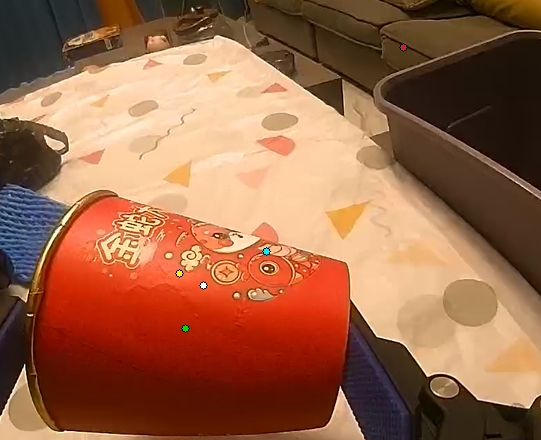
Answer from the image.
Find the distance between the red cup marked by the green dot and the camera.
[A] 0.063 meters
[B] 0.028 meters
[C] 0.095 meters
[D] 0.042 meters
C
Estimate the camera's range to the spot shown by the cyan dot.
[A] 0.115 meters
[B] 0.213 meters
A
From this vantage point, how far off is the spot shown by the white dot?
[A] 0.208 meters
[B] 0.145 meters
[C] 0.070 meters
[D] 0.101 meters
D
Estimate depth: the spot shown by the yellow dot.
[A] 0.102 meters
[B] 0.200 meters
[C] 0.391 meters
A
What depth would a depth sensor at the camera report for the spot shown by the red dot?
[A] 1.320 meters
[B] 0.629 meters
A
